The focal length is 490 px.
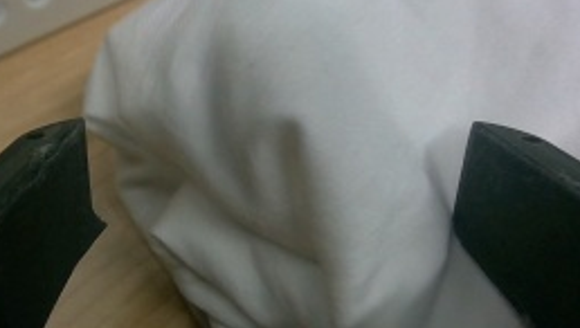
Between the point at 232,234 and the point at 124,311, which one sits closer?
the point at 232,234

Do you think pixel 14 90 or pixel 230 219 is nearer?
pixel 230 219

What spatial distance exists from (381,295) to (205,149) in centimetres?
4.1

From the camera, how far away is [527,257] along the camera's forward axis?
85 millimetres

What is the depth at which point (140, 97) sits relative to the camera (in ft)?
0.324

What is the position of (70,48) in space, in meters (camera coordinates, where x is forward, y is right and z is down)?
(0.151, -0.072, -0.038)

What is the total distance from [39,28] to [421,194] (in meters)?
0.124

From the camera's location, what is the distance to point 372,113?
0.312 ft

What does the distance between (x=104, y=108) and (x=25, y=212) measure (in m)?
0.046

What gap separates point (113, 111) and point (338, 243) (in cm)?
5.8

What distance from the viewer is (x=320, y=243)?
0.286ft

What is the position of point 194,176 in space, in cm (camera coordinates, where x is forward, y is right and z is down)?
(9.7, -1.9, 0.2)

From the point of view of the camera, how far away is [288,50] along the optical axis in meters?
0.091

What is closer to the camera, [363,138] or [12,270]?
[12,270]

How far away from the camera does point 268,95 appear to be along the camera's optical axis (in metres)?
0.089

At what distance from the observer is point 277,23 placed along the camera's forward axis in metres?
0.093

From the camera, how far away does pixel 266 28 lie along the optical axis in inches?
3.62

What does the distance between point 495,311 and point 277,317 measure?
37 mm

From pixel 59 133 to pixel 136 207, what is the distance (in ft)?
0.118

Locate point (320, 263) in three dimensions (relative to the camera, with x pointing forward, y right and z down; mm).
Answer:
(88, 5, 17)

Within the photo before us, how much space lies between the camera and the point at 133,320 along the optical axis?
4.84 inches

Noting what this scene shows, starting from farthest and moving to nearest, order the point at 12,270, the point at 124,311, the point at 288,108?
1. the point at 124,311
2. the point at 288,108
3. the point at 12,270

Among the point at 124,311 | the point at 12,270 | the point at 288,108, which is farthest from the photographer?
the point at 124,311
